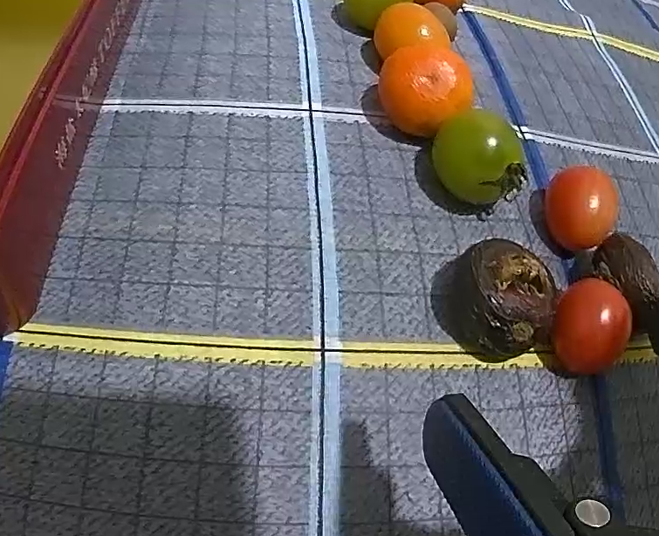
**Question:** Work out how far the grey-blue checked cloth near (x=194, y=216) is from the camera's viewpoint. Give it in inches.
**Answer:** It's 7.3 inches away.

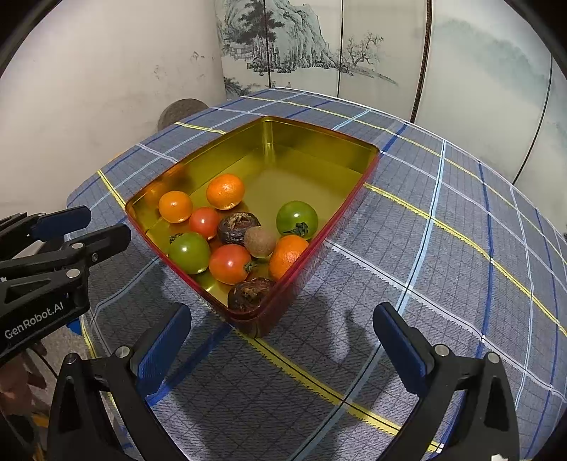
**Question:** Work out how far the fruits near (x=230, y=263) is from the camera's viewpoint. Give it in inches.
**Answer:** It's 6.3 inches away.

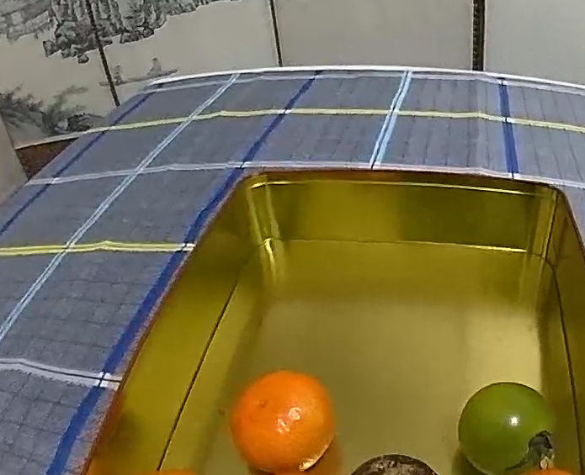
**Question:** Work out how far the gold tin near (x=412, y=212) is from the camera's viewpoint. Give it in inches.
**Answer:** It's 11.1 inches away.

